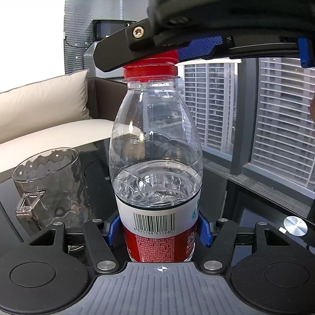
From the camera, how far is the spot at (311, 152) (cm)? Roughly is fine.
75

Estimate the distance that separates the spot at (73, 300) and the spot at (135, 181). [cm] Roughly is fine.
7

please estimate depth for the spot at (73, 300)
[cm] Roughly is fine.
4

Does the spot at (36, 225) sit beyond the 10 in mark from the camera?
No.

